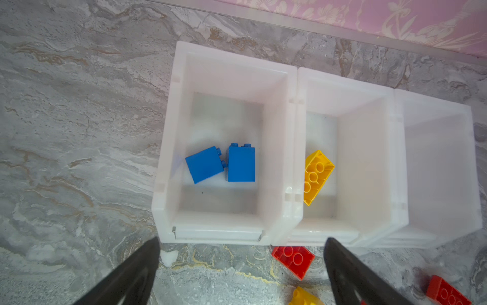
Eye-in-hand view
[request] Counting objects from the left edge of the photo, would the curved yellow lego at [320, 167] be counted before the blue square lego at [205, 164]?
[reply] no
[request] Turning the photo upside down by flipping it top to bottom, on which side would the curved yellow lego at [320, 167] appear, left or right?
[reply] right
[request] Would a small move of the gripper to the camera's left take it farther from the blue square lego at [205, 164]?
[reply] no
